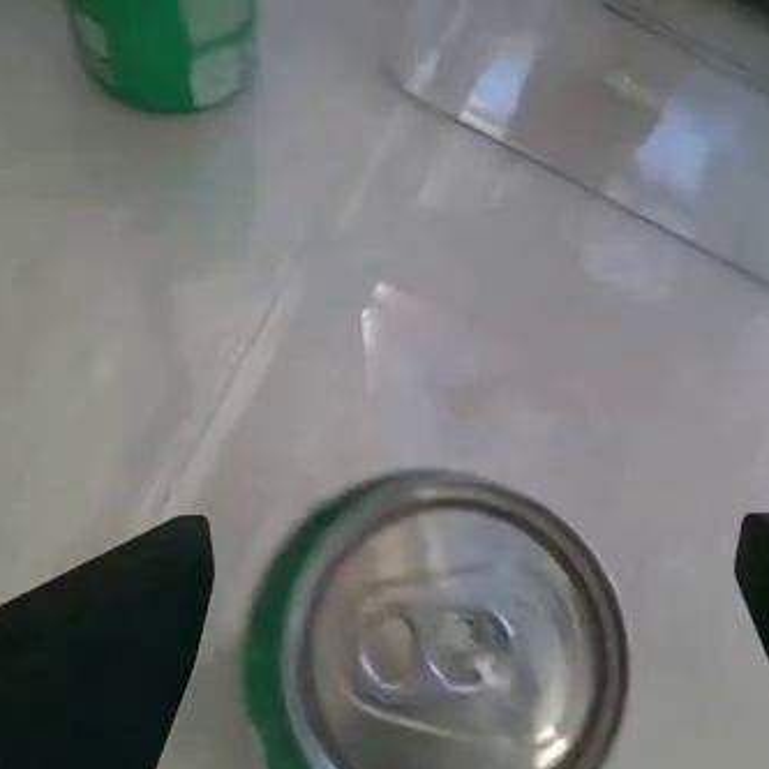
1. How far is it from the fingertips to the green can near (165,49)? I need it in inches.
8.9
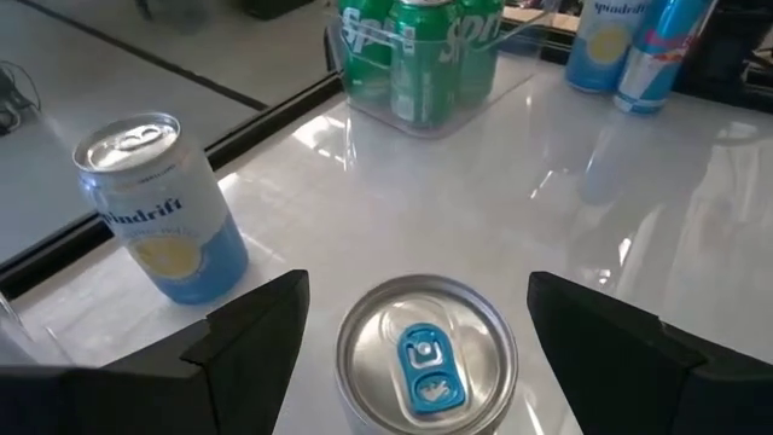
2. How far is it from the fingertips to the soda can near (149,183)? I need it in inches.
6.6
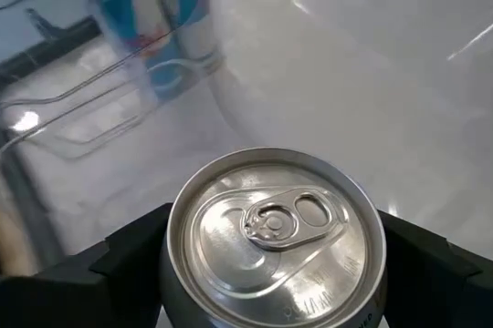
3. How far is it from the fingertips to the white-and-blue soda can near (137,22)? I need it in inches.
9.4
